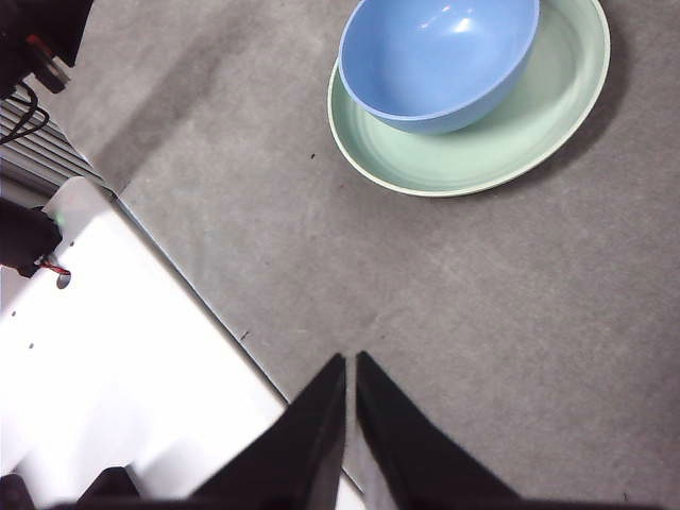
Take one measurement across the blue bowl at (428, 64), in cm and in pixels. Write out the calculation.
Actual size ≈ 12.8 cm
Edges: (339, 66), (524, 66)
Size in pixels = 524 − 339 = 185 px
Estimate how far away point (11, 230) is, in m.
0.456
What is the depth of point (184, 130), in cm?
47.6
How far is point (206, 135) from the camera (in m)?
0.462
